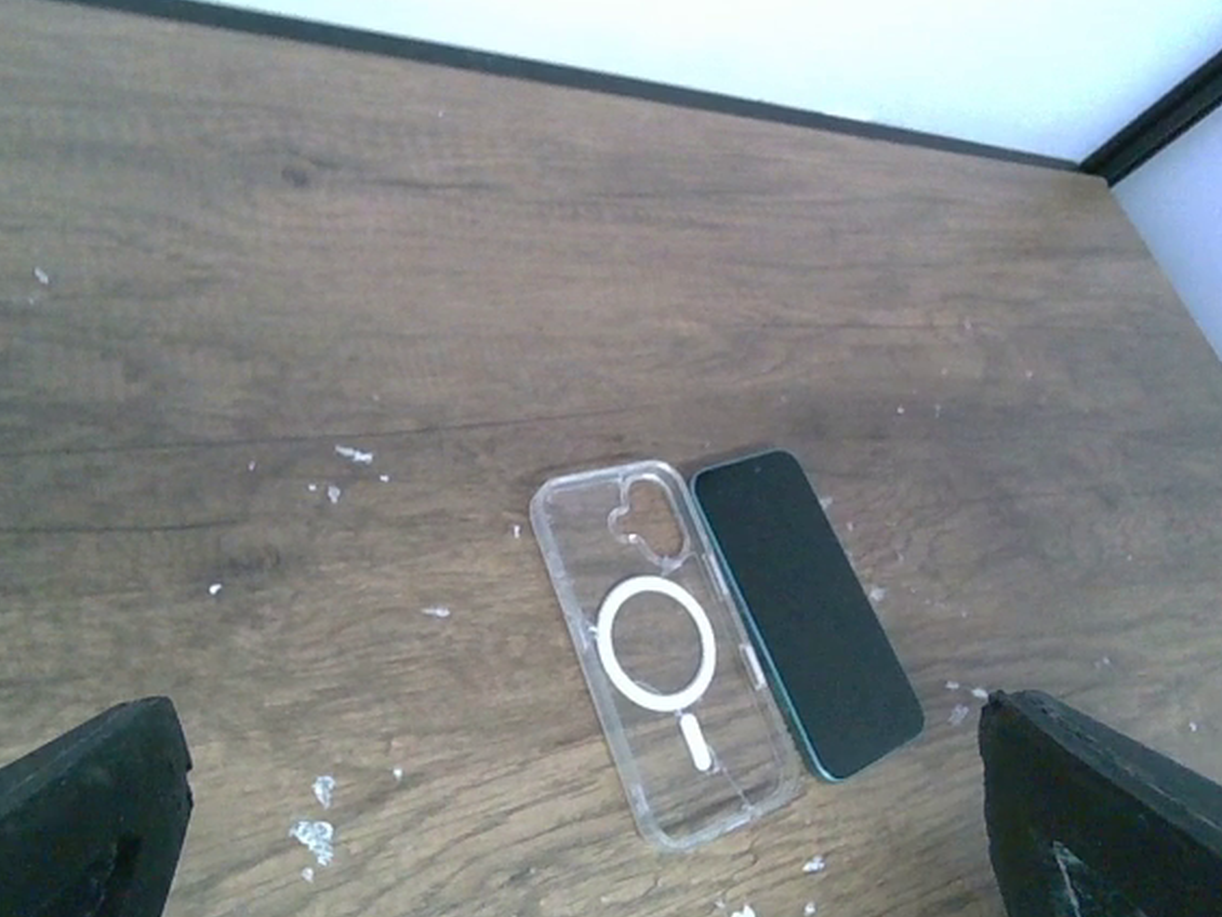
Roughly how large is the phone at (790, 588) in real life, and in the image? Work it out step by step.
Real size ≈ 14.5 cm
Edges: (728, 464), (876, 760)
Size in pixels = √((876 − 728)² + (760 − 464)²) = 331 px
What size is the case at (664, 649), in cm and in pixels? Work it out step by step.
Real size ≈ 15.4 cm
Edges: (597, 469), (732, 830)
Size in pixels = √((732 − 597)² + (830 − 469)²) = 385 px
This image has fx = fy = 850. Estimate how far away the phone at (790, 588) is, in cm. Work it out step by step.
Distance from the camera = focal length × real size / size in pixels = 850 × 14.5 / 331 = 37.2 cm
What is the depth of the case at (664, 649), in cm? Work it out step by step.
Distance from the camera = focal length × real size / size in pixels = 850 × 15.4 / 385 = 34.0 cm
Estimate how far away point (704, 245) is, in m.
0.49
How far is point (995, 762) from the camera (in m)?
0.09
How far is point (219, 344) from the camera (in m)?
0.34
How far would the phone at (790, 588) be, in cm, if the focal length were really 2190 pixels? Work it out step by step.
Distance from the camera = focal length × real size / size in pixels = 2190 × 14.5 / 331 = 95.9 cm
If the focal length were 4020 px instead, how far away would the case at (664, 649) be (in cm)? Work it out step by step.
Distance from the camera = focal length × real size / size in pixels = 4020 × 15.4 / 385 = 160.8 cm
